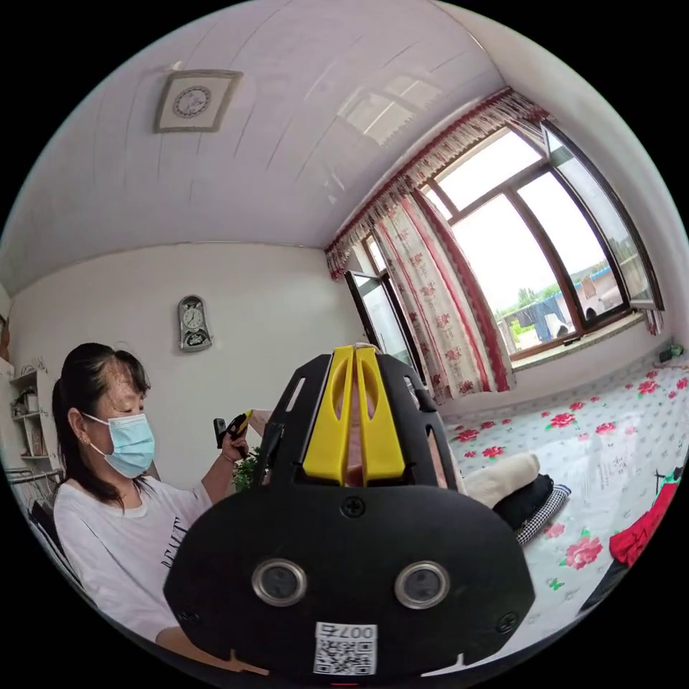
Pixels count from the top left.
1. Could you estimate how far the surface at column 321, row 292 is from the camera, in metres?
Approximately 2.455 m.
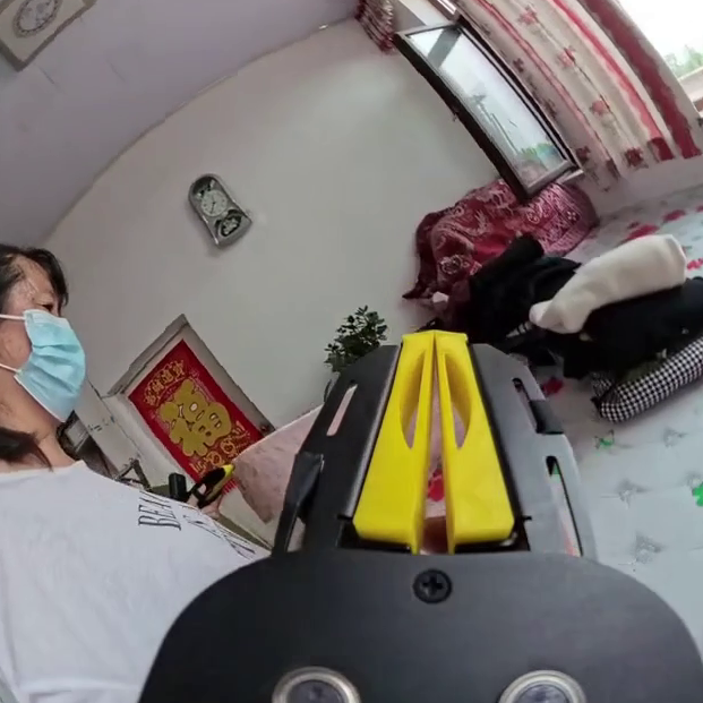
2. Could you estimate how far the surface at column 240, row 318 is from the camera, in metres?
Approximately 2.165 m.
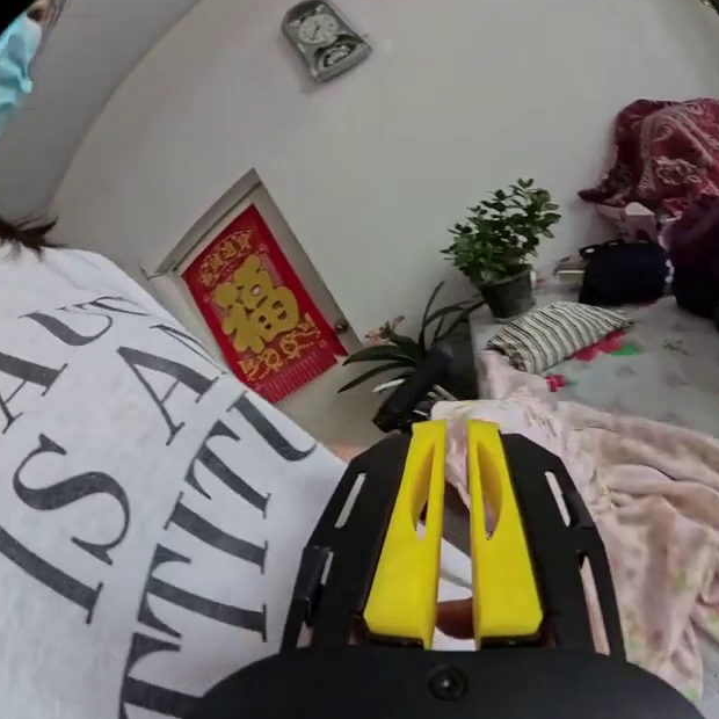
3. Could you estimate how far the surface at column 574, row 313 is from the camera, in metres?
Approximately 0.807 m.
